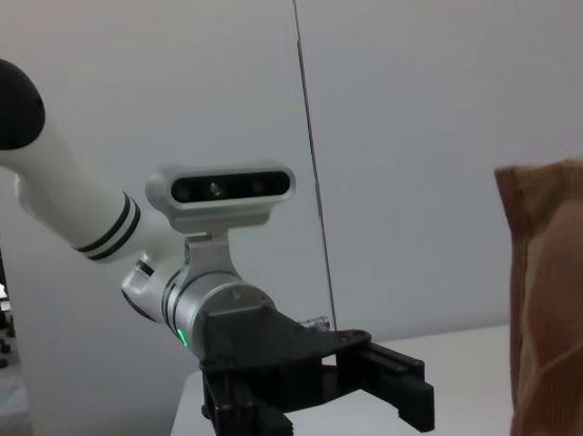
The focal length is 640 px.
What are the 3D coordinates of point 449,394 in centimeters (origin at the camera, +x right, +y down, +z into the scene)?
(16.2, 18.1, 66.1)

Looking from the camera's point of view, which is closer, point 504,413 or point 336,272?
point 504,413

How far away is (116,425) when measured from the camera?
2.719 ft

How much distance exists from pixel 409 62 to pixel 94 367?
550mm

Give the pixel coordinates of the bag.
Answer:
(558, 315)

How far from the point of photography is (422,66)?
779mm

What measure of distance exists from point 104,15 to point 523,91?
512 mm

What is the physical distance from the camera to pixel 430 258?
81.7cm

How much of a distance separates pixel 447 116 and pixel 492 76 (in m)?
0.070

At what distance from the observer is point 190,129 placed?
0.789 m

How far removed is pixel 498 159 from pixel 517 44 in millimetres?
138

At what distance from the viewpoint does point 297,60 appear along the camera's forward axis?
2.550 feet

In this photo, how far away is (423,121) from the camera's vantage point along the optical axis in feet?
2.585

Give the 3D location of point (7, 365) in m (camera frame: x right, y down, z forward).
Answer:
(-1.168, 0.611, 2.633)

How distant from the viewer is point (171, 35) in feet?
2.538

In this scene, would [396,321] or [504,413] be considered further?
[396,321]

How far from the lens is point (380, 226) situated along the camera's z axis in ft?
2.654
